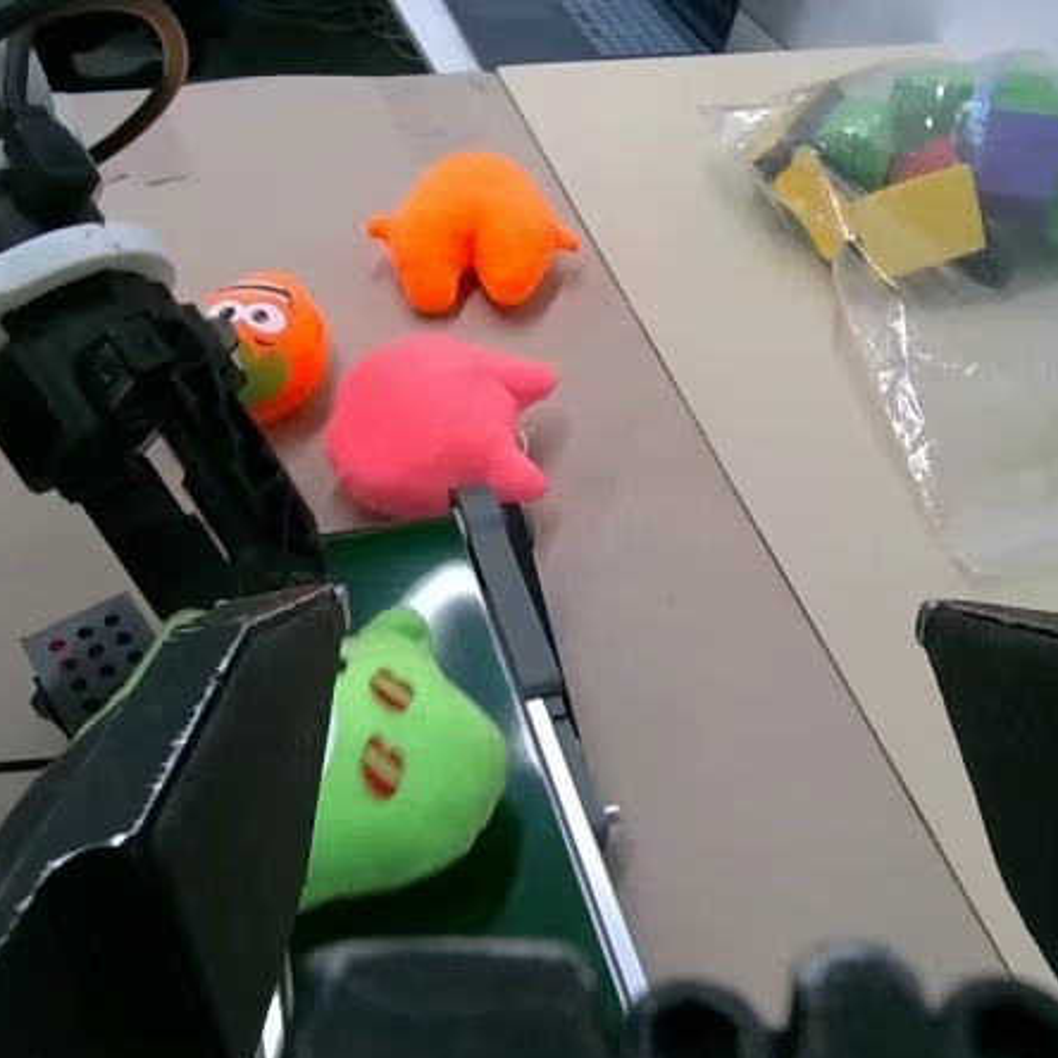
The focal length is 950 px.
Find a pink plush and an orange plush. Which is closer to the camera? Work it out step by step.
Pink plush: at (437, 418), depth ≈ 39.6 cm
Orange plush: at (465, 227), depth ≈ 50.2 cm
Depths: 39.6 < 50.2
Closer: pink plush
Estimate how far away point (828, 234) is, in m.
0.543
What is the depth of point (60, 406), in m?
0.223
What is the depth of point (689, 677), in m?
0.385
